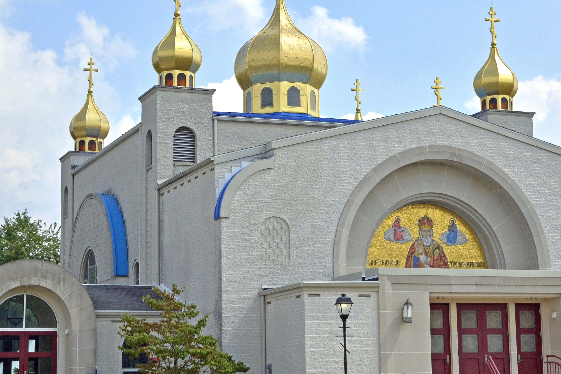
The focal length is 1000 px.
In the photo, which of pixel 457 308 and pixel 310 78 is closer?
pixel 457 308

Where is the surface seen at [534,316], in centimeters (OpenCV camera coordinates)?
(724, 370, 2872)

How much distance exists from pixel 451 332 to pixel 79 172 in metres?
20.6

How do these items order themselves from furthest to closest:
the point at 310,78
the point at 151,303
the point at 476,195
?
the point at 310,78 > the point at 476,195 > the point at 151,303

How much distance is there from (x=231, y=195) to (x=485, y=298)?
757cm

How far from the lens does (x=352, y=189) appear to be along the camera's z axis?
2930cm

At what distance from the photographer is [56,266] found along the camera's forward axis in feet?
90.5

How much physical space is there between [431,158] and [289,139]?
181 inches

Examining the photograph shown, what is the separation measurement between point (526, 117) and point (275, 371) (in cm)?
1676

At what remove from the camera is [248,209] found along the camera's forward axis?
27.9 m

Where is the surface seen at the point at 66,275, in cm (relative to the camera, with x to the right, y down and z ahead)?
(-594, 245, 2776)

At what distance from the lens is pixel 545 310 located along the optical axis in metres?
28.5

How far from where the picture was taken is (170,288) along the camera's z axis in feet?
102

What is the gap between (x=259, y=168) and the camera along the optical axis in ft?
92.2

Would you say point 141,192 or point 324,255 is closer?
point 324,255

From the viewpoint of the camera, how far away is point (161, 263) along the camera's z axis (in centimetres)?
3239

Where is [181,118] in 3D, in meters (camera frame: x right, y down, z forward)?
(-3.27, -2.28, 33.06)

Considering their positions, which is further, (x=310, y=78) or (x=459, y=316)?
(x=310, y=78)

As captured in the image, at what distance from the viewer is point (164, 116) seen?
32.8 m

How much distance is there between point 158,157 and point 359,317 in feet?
33.2

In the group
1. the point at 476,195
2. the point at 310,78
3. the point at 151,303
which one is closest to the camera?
the point at 151,303

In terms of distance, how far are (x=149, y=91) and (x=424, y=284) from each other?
483 inches

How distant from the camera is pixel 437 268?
30323 millimetres
